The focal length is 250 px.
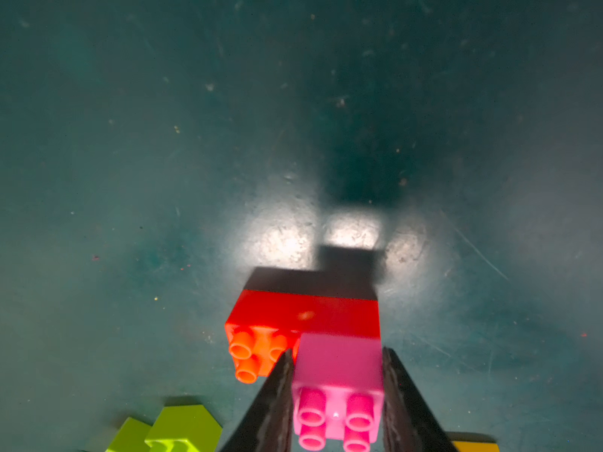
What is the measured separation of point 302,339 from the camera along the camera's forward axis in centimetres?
9.6

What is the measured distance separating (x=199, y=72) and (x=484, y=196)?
105 millimetres

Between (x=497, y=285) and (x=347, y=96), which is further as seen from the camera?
(x=497, y=285)

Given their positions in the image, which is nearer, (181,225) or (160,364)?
(181,225)

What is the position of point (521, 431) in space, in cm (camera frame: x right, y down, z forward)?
(13.7, 12.0, 14.5)

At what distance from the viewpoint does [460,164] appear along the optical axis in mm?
82

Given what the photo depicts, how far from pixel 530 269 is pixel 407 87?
0.09 metres

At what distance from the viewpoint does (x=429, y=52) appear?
0.07m

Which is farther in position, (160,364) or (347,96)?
(160,364)

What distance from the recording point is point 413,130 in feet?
0.26

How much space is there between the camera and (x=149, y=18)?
0.08 metres

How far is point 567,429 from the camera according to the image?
0.450 feet

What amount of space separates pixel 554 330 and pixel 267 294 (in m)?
0.13

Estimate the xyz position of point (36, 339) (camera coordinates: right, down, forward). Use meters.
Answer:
(-0.162, 0.065, 0.177)

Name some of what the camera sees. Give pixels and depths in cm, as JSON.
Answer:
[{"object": "pink brick", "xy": [337, 376], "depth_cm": 8.5}, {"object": "red oblong brick", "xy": [300, 312], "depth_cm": 11.1}]

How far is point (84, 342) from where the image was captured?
0.559 ft

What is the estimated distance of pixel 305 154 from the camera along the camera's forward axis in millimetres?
90

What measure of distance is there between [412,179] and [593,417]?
0.18 m
